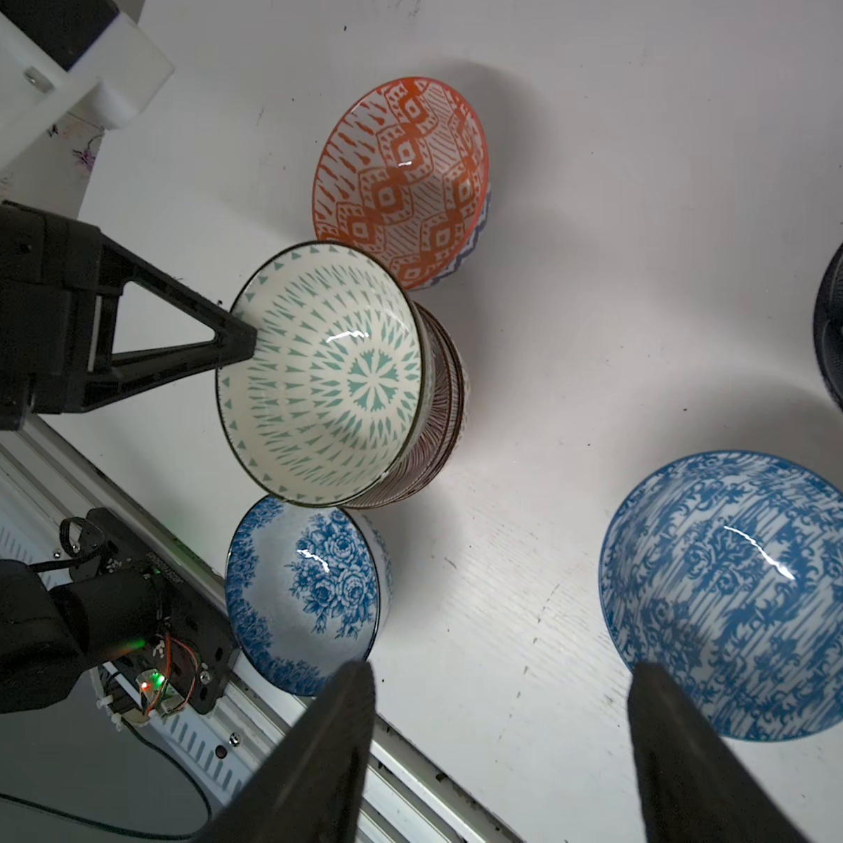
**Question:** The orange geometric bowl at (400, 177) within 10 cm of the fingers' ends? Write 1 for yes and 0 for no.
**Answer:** 0

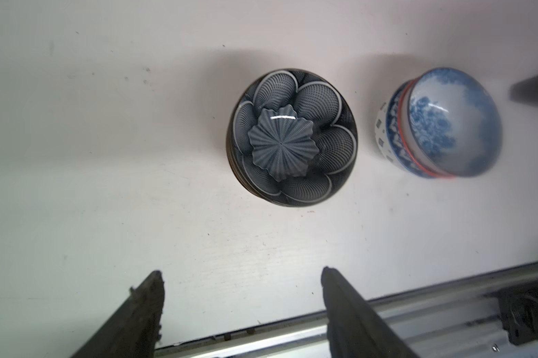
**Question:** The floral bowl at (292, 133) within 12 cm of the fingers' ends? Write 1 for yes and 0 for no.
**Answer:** 0

